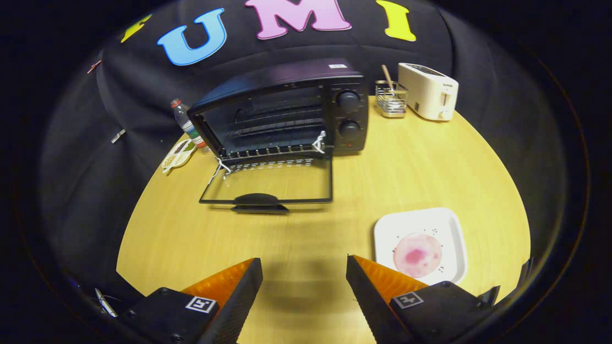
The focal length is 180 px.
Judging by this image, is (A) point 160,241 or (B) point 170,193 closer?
(A) point 160,241

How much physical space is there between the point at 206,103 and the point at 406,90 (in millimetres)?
561

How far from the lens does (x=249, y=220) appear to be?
0.312m

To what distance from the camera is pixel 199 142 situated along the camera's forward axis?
0.484m

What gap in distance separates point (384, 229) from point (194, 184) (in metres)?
0.476

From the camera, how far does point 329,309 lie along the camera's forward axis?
0.170 metres

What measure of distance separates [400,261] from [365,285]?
16.6 cm

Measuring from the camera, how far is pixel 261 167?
414mm

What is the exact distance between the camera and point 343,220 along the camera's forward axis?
283 mm

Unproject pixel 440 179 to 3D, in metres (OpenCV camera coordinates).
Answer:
(0.293, 0.012, 0.306)

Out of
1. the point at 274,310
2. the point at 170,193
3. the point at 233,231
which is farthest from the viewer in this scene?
the point at 170,193

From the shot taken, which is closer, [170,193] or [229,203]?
[229,203]

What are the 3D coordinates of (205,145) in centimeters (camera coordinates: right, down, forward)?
(-32.7, -10.3, 50.5)

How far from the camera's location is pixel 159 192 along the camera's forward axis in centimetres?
43.6

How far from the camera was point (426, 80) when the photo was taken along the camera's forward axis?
33.9 centimetres

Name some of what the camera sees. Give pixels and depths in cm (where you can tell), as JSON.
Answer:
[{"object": "table", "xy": [299, 240], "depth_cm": 26.7}, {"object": "white pop-up toaster", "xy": [428, 90], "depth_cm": 36.2}, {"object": "plastic bottle", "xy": [187, 123]}, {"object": "black toaster oven", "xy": [288, 111]}, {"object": "wire holder", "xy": [390, 99]}, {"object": "white square plate", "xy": [447, 224], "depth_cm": 22.4}]

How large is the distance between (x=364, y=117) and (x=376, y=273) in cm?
29.0

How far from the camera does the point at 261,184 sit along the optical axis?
1.226 ft
